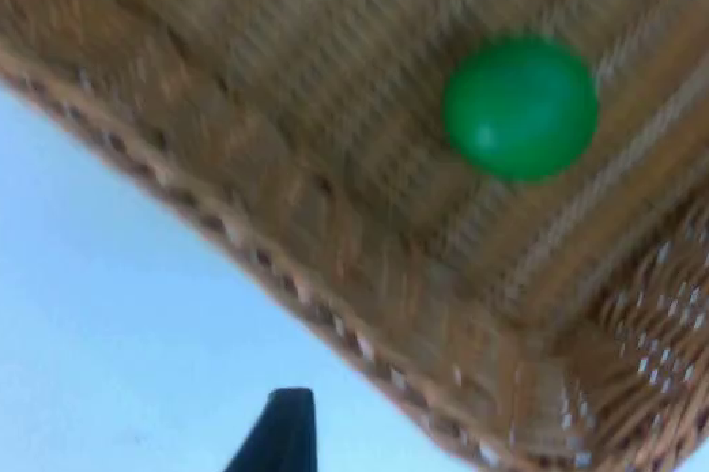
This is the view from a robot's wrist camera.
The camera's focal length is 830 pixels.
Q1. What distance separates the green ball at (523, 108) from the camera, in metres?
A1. Roughly 0.236 m from the viewpoint.

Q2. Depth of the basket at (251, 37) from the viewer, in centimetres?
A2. Looks like 26.2 cm.

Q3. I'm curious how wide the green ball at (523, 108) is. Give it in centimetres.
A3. Maybe 4.4 cm.

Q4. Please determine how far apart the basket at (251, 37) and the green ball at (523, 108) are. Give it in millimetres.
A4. approx 87 mm

